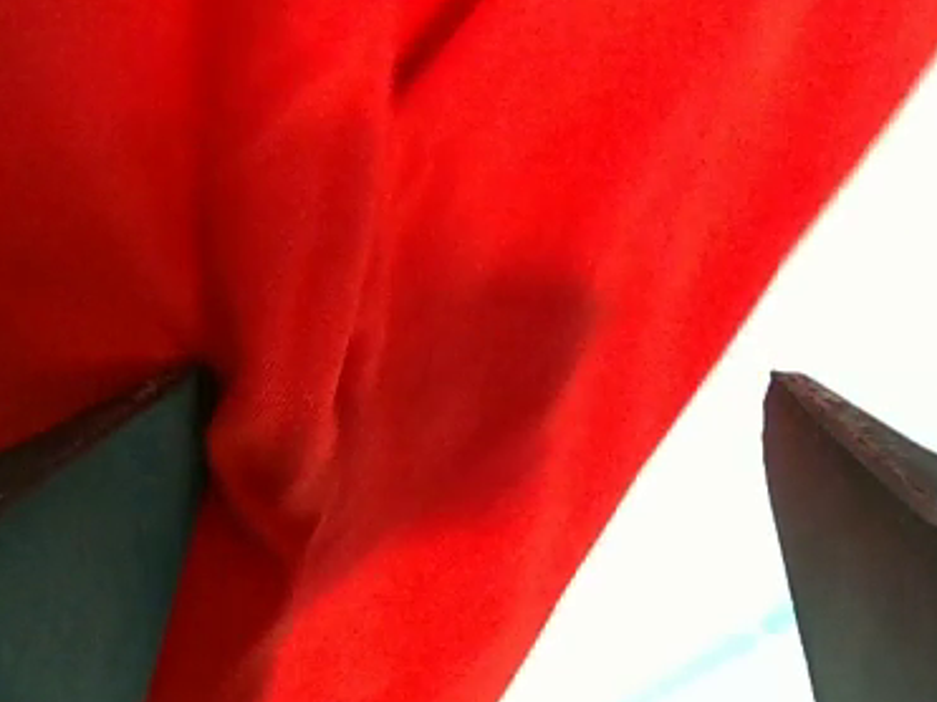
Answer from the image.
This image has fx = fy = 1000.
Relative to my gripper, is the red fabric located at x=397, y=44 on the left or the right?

left

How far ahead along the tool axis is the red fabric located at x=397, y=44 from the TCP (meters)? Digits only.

0.032

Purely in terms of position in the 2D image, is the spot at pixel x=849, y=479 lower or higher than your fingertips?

lower

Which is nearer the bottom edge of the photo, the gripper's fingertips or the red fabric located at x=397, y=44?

the gripper's fingertips

